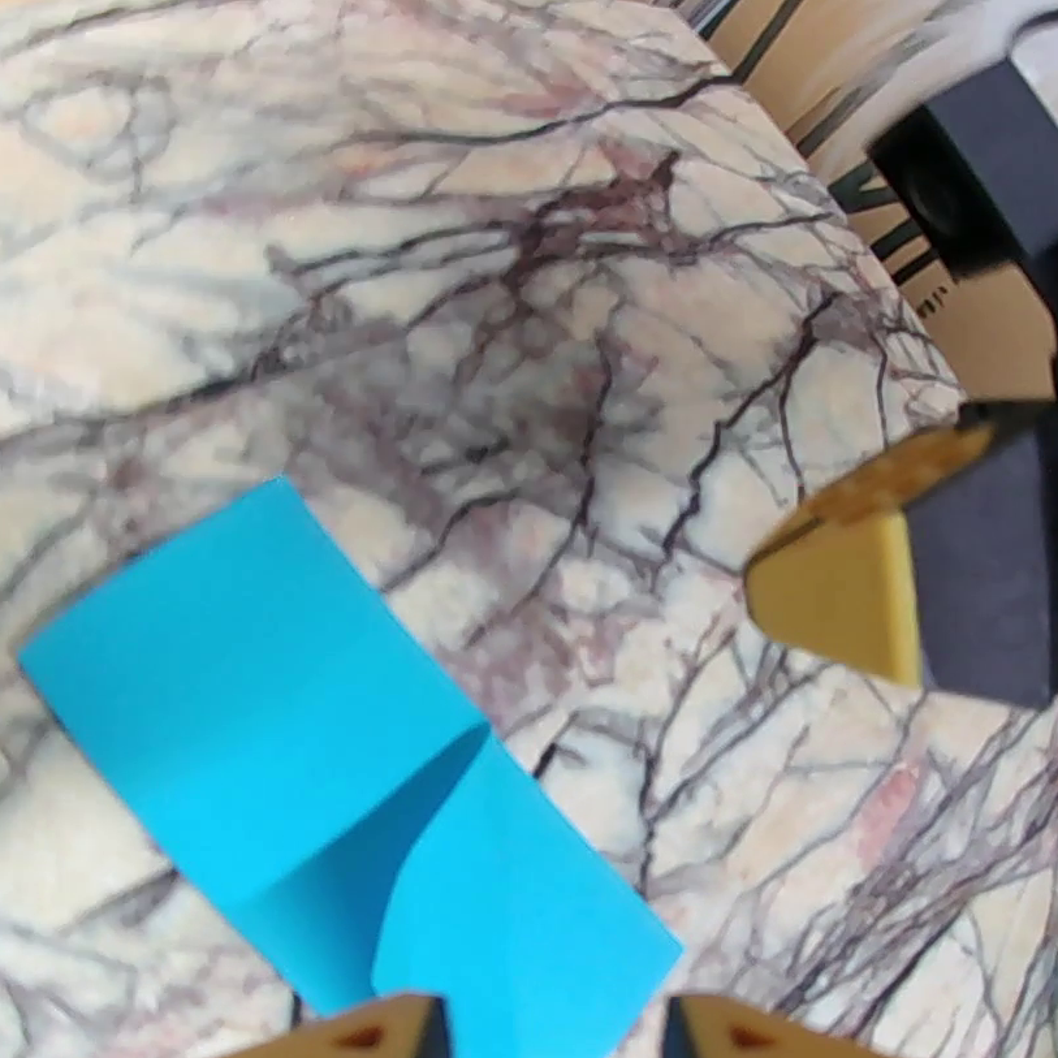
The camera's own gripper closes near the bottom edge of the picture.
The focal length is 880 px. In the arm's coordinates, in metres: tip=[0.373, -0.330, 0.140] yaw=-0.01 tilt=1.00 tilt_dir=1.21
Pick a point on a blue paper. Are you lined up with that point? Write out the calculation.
Blue paper: pixel (305, 763)
Going straight down, the gripper lands at: (262, 973)
Error right in the picture ≈ 0.007 m
Error up in the picture ≈ 0.058 m
Picture right, in the arm's axes = (cos(yaw), sin(yaw)) = (cos(-0.01), sin(-0.01)) = (1.000, -0.010)
Picture up, in the arm's axes = (-sin(yaw), cos(yaw)) = (0.010, 1.000)
Move = error right · picture right + error up · picture up = 0.007 · (1.000, -0.010) + 0.058 · (0.010, 1.000) = (0.008, 0.058) m
Target = tip + move = (0.373, -0.330) + (0.008, 0.058) = (0.381, -0.272) m
Length of the move = √(0.008² + 0.058²) = 0.059 m
Lined up (within 0.02 m)? 0.059 ≥ 0.02, so no
